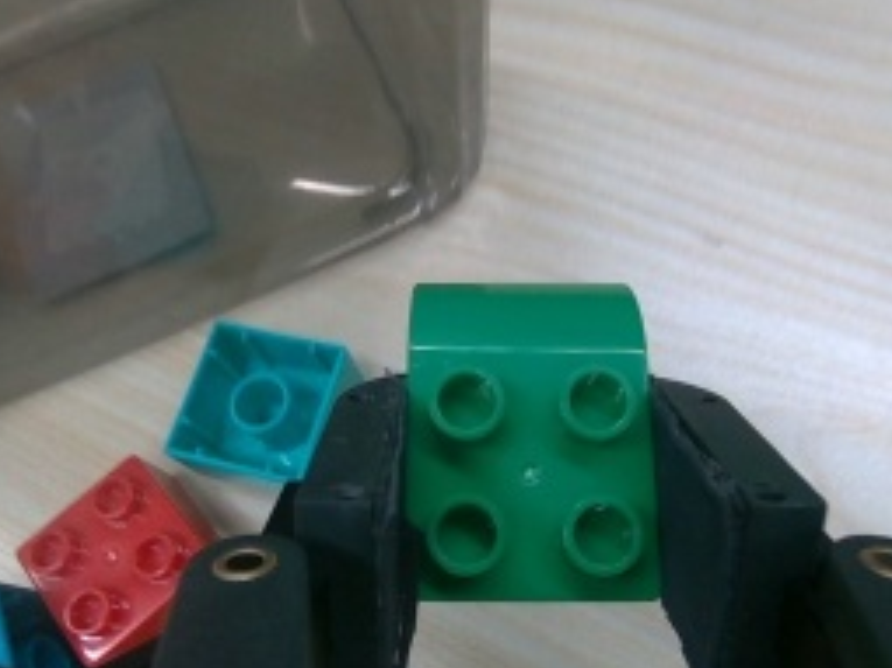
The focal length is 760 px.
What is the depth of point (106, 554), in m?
0.154
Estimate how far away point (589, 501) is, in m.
0.094
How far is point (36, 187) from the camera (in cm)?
21.6
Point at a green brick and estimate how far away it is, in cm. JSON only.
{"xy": [529, 501], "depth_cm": 9.6}
